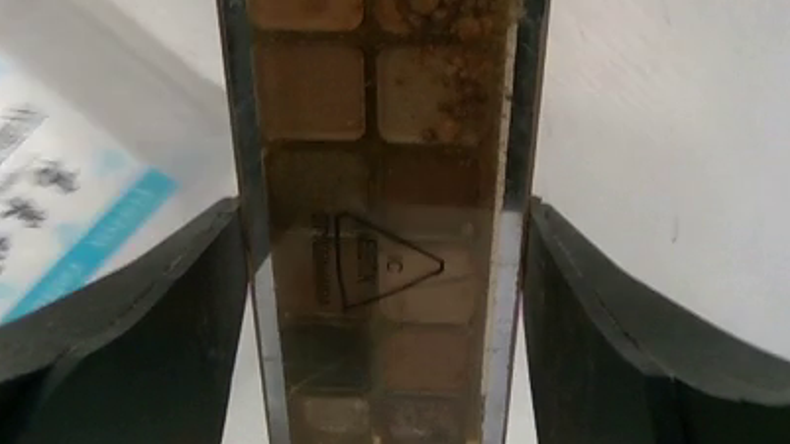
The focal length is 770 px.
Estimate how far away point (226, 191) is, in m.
0.241
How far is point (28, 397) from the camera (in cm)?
6.3
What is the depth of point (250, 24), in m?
0.119
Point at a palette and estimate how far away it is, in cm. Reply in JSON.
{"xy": [382, 14], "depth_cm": 11.7}
